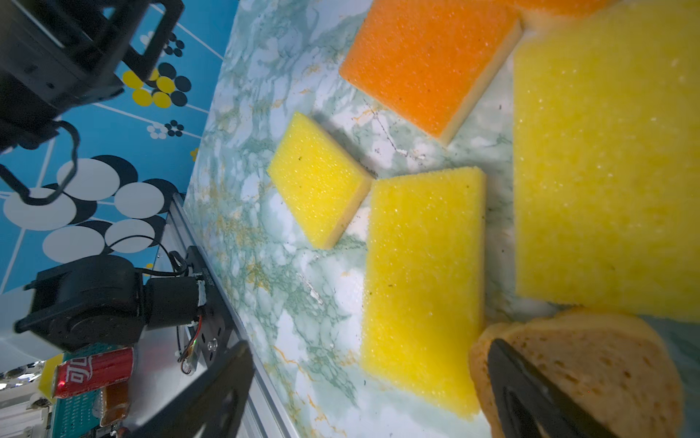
Relative to the end effector, the yellow rectangular sponge at (x=606, y=87) falls on the right.
For the fingertips to be even with the orange sponge at (x=428, y=52), the arm must advance 0.121 m.
The horizontal and vertical correction to target the orange sponge at (x=428, y=52) is 0.042 m right and 0.104 m up.
